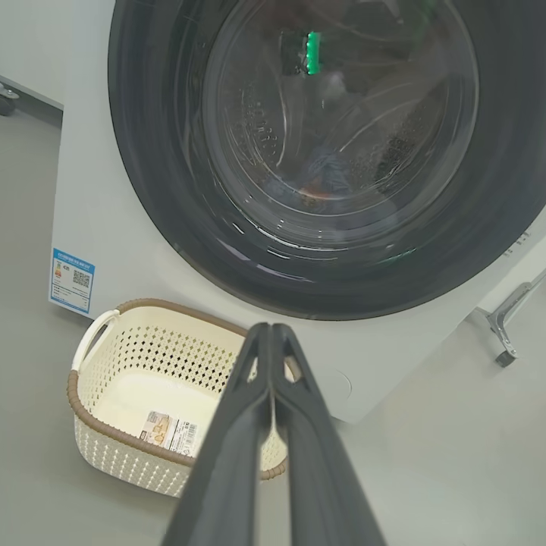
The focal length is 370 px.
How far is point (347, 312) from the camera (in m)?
0.489
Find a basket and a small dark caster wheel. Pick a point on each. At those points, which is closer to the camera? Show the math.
Basket: at (146, 378), depth ≈ 60.0 cm
Small dark caster wheel: at (1, 105), depth ≈ 92.7 cm
Comparison: 60.0 < 92.7
Answer: basket
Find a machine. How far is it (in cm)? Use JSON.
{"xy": [328, 150], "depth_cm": 47.2}
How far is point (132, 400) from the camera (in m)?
0.565
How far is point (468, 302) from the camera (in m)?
0.508
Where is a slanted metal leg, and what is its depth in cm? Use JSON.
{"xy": [497, 317], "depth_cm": 124.4}
